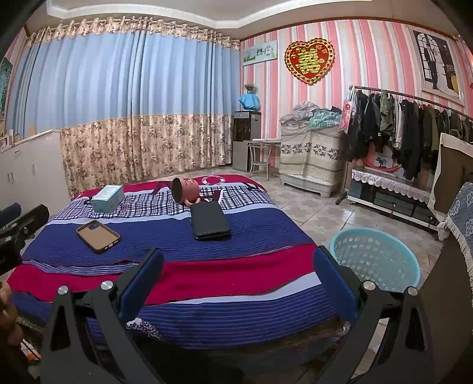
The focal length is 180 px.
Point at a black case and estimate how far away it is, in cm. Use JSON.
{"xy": [210, 224], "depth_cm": 40.1}
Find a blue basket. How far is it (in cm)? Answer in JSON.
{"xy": [375, 255], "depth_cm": 38.3}
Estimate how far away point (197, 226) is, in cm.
39.3
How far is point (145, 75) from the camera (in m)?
1.912
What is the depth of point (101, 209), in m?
0.436
